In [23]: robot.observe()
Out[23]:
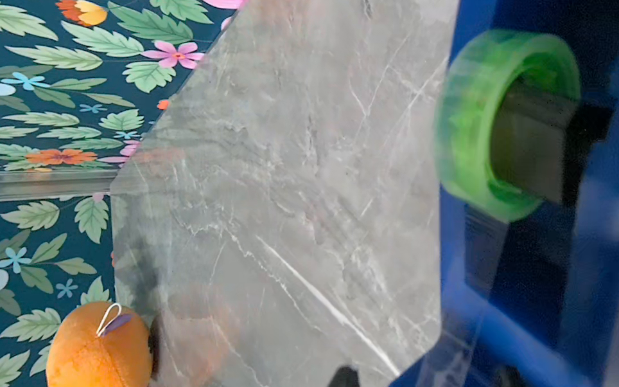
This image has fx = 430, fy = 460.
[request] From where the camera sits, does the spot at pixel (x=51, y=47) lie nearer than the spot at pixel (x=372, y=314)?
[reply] No
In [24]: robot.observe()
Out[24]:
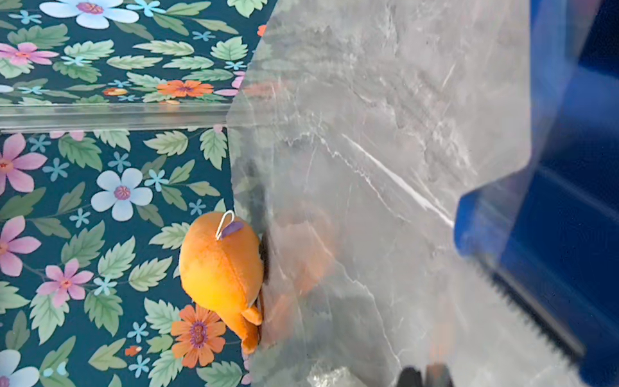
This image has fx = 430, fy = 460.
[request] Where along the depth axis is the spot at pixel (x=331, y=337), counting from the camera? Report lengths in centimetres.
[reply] 40.1 centimetres
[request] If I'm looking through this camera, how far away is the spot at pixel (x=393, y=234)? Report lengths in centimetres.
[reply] 26.8 centimetres
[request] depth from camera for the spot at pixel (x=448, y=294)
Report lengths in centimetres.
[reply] 21.7 centimetres
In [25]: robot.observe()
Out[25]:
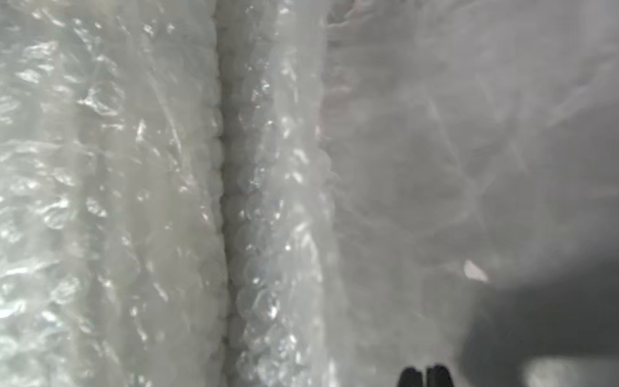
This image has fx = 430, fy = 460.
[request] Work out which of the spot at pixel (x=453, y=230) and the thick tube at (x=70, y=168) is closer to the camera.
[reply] The spot at pixel (x=453, y=230)
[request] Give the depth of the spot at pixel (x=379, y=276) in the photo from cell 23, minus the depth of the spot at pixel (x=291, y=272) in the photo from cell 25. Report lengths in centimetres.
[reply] 9.5 centimetres
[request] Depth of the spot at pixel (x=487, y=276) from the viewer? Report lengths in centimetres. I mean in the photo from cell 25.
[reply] 9.4 centimetres
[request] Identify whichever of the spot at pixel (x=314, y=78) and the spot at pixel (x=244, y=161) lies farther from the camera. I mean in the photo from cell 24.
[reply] The spot at pixel (x=244, y=161)
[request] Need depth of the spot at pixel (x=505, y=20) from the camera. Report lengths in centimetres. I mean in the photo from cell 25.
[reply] 8.6 centimetres
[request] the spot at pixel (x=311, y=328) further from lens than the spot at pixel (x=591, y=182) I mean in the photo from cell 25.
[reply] Yes
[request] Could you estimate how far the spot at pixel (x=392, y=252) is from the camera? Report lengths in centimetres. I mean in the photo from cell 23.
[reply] 22.5 centimetres
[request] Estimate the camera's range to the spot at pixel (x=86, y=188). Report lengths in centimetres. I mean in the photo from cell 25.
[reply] 13.5 centimetres
